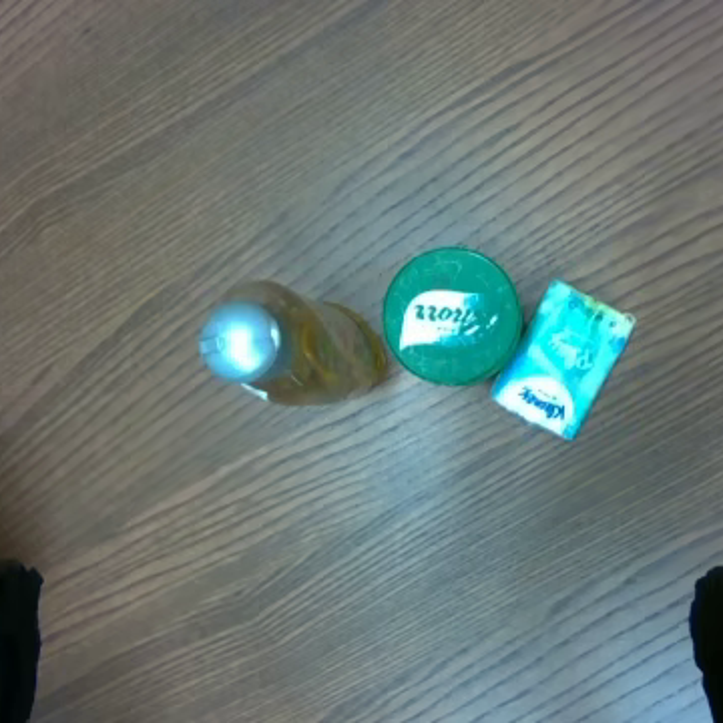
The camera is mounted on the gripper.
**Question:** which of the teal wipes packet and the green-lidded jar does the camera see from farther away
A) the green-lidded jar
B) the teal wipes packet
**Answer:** B) the teal wipes packet

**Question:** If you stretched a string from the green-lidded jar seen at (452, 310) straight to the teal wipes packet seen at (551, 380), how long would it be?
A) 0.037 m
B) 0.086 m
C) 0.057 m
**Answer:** B) 0.086 m

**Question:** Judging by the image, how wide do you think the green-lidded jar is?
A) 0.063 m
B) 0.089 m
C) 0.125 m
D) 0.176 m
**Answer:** A) 0.063 m

